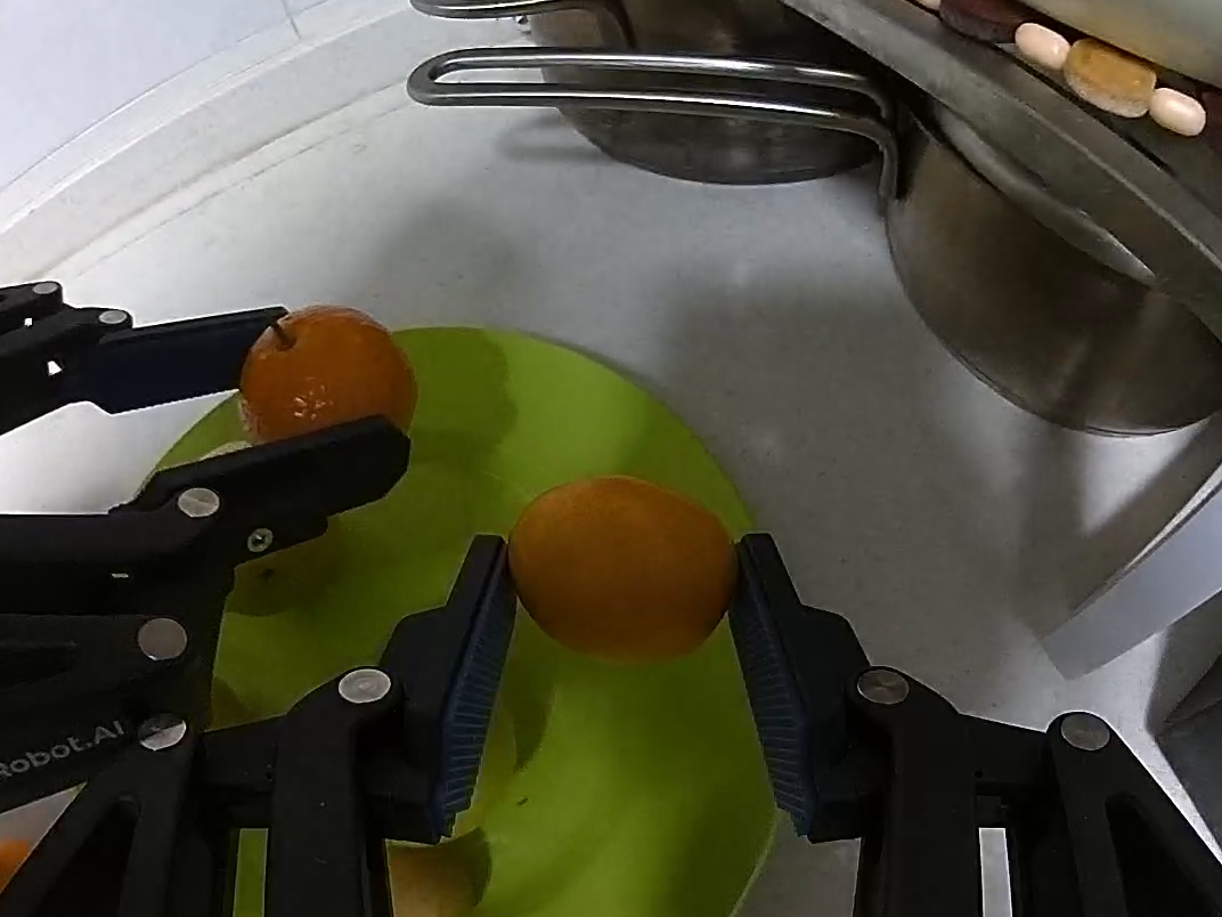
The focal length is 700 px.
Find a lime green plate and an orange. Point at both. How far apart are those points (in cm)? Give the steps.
Lime green plate: at (620, 843), depth ~ 13.0 cm
Orange: at (626, 569), depth ~ 10.0 cm
Offset in the image plane ~ 7.7 cm
Depth offset = 13.0 - 10.0 = 3.0 cm
Straight-line distance = sqrt(offset in the image plane**2 + depth offset**2) = sqrt(7.7**2 + 3.0**2) = 8.3 cm
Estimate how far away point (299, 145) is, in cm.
35.0
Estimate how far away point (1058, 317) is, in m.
0.161
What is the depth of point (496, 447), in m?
0.202
